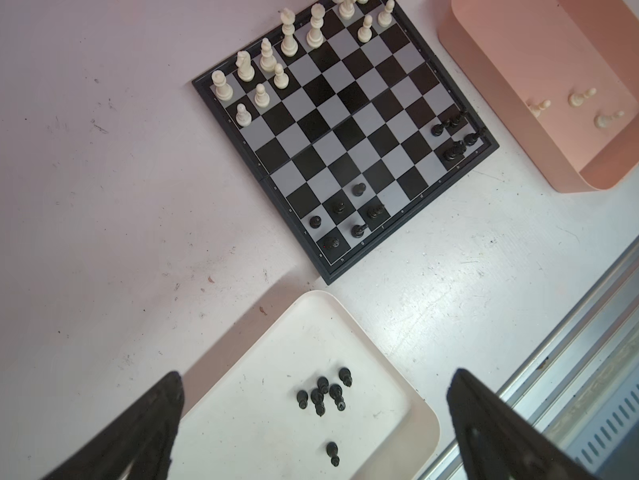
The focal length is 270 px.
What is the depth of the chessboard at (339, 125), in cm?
30.8
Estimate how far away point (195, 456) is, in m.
0.269
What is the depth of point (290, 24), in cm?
26.5
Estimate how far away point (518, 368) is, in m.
0.308
